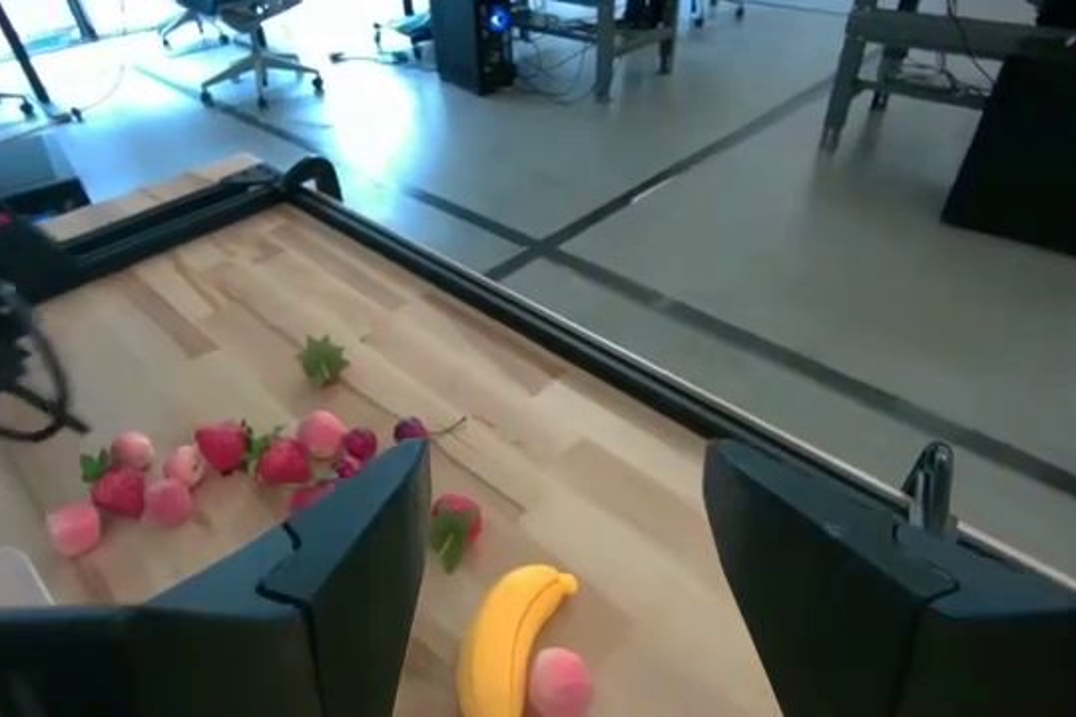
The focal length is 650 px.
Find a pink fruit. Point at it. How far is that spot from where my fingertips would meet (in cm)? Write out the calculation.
Where the fingertips would meet: at (586, 465), depth: about 10.9 cm
Pink fruit: at (76, 518), depth: about 39.8 cm
Ahead = object depth - fingertip depth = 39.8 - 10.9 = 28.9 cm
Right of the fingertips: about -28.7 cm
Down from the fingertips: about 8.3 cm
Total distance = sqrt(ahead^2 + right^2 + down^2) = sqrt(28.9^2 + (-28.7)^2 + 8.3^2) = 41.6 cm
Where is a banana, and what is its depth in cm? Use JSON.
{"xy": [523, 598], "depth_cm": 34.0}
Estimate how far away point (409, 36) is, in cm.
429.4
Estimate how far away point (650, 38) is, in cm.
363.6
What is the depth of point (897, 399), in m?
1.698
